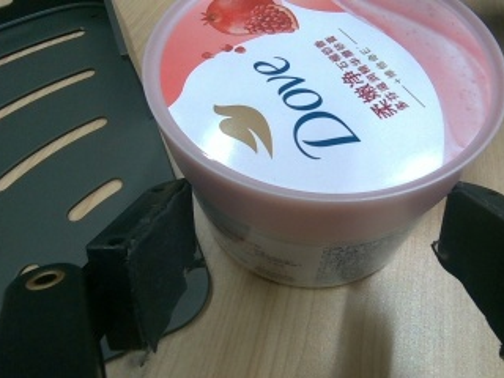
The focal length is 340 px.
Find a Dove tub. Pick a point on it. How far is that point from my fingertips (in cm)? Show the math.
Where the fingertips would meet: at (315, 212), depth ≈ 11.4 cm
Dove tub: at (326, 101), depth ≈ 7.2 cm
Ahead = object depth - fingertip depth = 7.2 - 11.4 = -4.2 cm
Right of the fingertips ≈ -0.1 cm
Down from the fingertips ≈ -2.6 cm
Total distance = √(ahead² + right² + down²) = √((-4.2)² + (-0.1)² + (-2.6)²) = 4.9 cm
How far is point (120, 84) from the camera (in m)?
0.184
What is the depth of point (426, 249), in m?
0.136
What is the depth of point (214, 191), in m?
0.071
